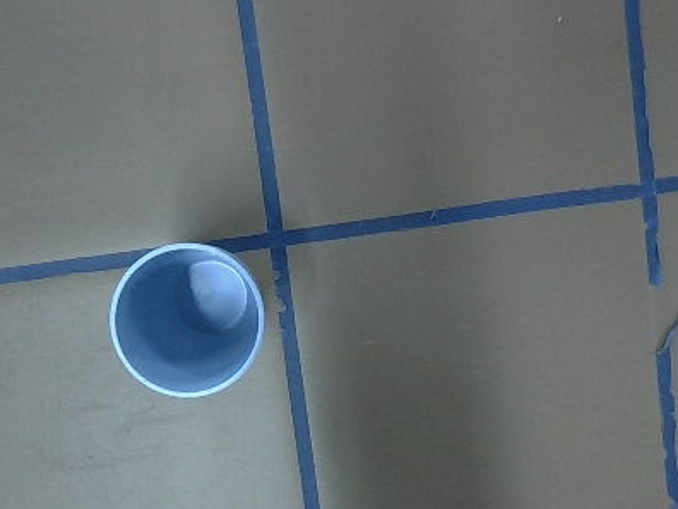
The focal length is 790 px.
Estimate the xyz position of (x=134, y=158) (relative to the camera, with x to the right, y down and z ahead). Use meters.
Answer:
(-0.128, -0.060, 0.495)

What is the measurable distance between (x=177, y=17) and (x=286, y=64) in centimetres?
7.3

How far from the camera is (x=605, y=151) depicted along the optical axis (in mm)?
511

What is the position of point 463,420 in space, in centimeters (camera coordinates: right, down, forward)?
(8.1, 10.8, 51.6)

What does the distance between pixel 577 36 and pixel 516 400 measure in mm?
233

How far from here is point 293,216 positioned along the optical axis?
503 mm

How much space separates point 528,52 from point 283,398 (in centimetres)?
26.8

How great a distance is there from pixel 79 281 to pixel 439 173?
23.7 centimetres

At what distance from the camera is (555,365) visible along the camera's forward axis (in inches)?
20.36

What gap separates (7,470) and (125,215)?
0.182 metres

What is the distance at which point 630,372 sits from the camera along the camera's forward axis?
520mm

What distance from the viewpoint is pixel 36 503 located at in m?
0.503

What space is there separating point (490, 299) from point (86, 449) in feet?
0.911

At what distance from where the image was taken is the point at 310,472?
51.3 cm

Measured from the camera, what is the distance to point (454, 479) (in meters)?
0.518

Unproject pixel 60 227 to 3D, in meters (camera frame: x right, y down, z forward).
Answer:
(-0.174, -0.017, 0.494)

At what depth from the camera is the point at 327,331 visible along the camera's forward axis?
508 mm

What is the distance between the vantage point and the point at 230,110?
19.53 inches
